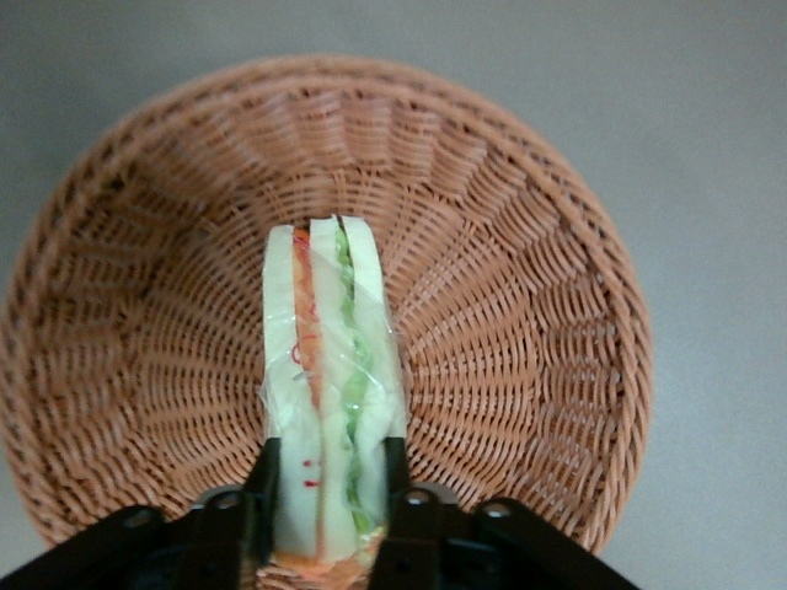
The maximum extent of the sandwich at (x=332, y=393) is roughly 11.9 cm.
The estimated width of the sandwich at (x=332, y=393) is 4.5 cm.
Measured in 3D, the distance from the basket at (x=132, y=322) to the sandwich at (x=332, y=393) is 14.8 cm.
